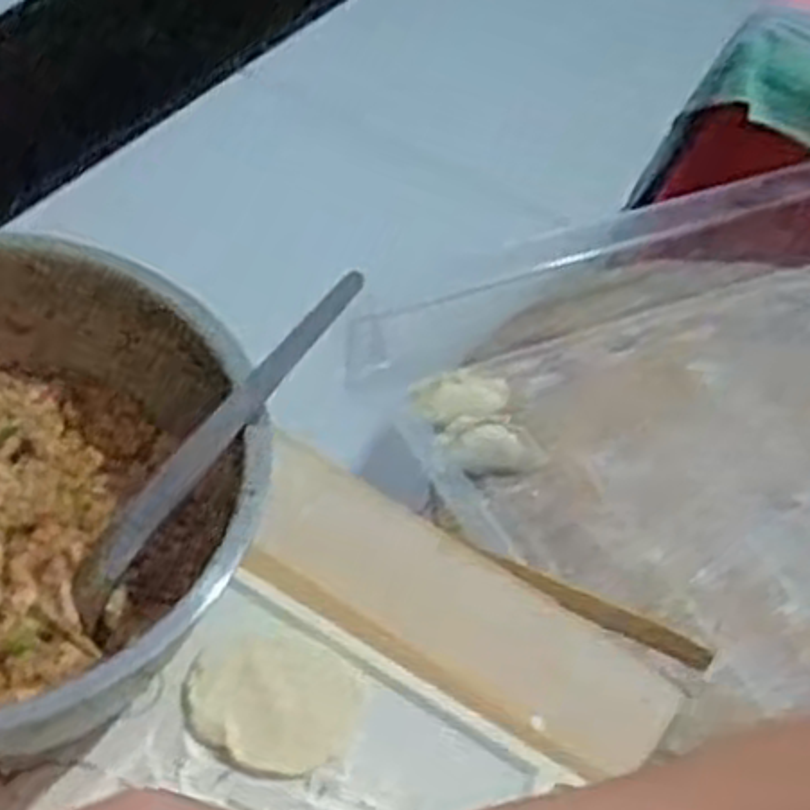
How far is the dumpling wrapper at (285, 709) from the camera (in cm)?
50.2
